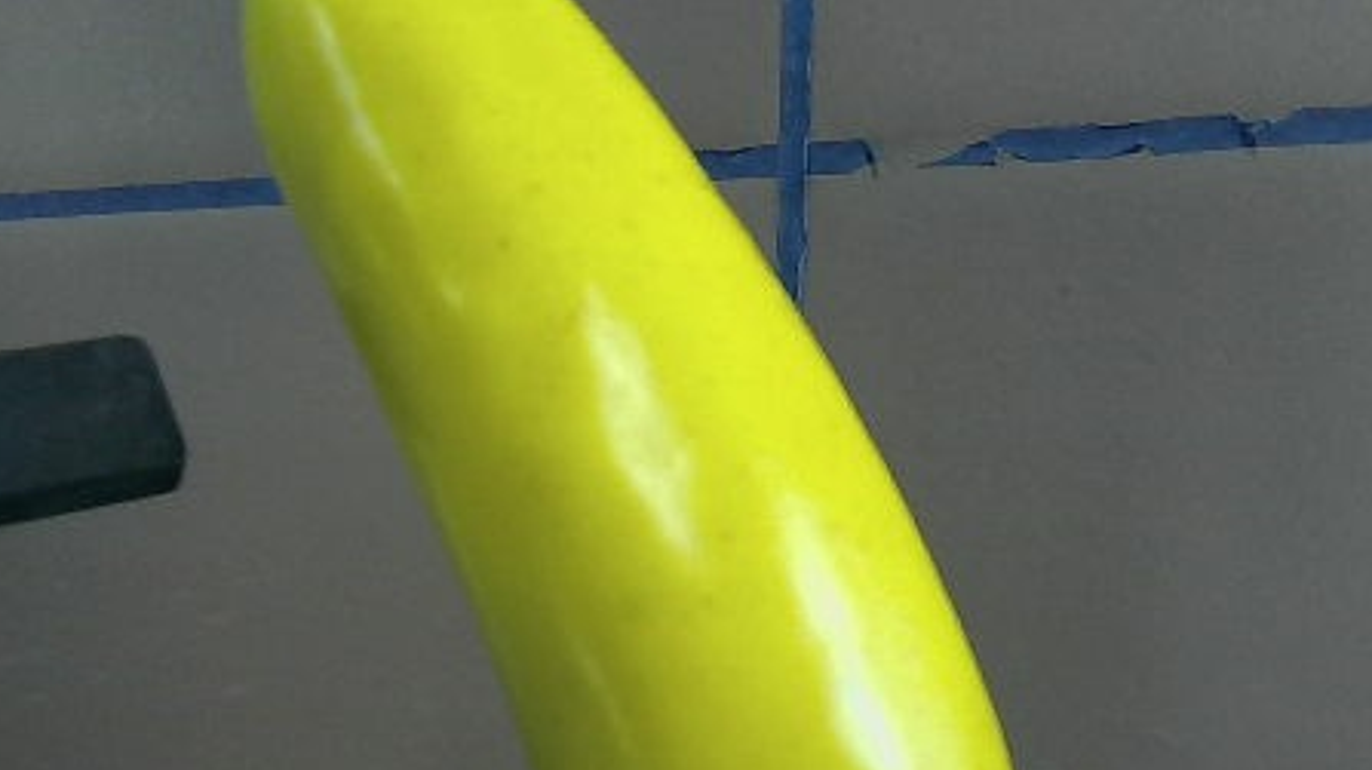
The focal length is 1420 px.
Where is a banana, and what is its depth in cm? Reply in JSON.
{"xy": [738, 670], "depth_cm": 11.0}
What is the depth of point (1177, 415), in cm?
38.4
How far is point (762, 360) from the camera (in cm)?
12.1
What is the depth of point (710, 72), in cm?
43.8
